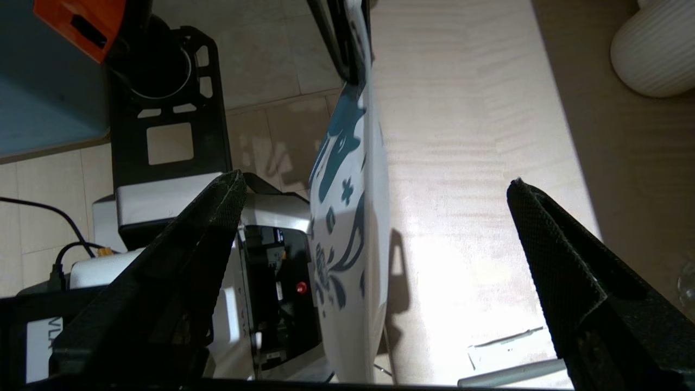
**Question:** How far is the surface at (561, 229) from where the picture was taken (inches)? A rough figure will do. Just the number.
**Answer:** 3

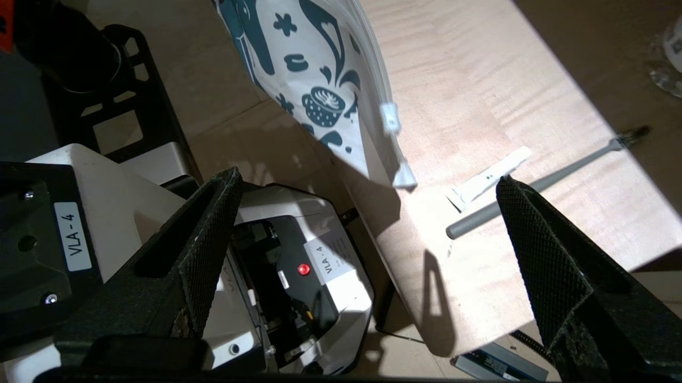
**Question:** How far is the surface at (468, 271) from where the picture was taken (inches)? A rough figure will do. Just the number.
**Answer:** 10

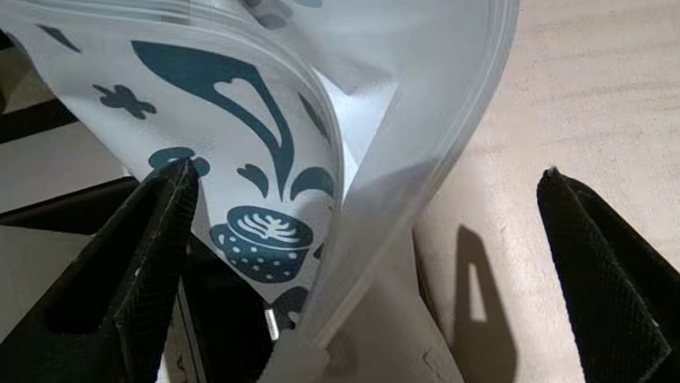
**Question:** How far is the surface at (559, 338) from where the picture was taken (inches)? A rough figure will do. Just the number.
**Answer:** 8

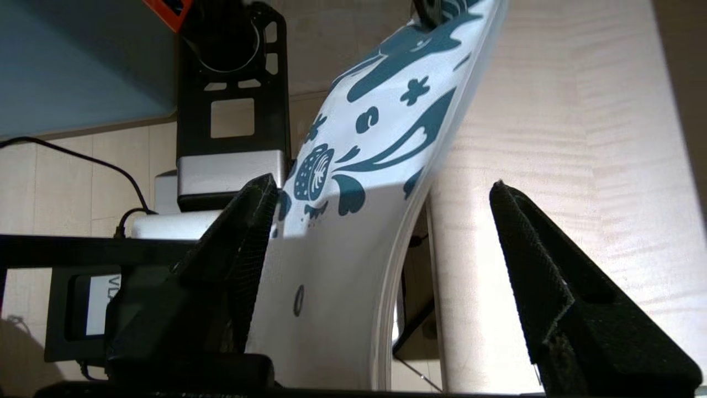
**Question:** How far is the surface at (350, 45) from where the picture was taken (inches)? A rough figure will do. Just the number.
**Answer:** 48

